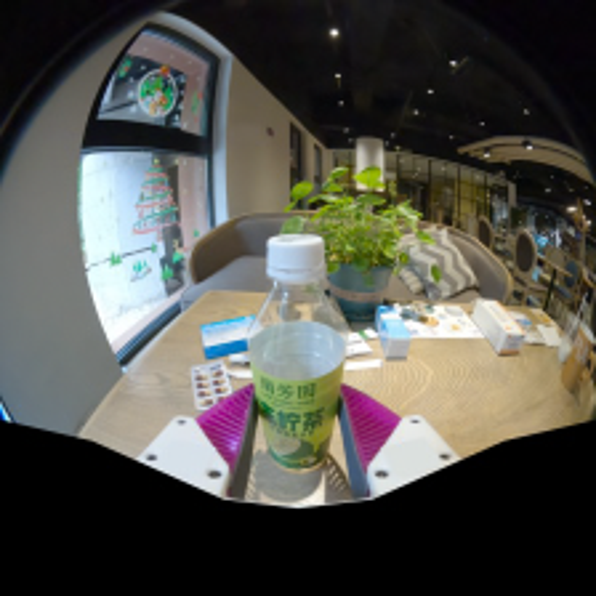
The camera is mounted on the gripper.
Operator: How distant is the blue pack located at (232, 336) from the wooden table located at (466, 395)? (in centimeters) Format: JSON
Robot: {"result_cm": 39}
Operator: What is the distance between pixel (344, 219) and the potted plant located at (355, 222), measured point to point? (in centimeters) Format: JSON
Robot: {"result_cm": 2}
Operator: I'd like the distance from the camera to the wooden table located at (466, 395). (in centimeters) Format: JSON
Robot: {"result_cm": 25}
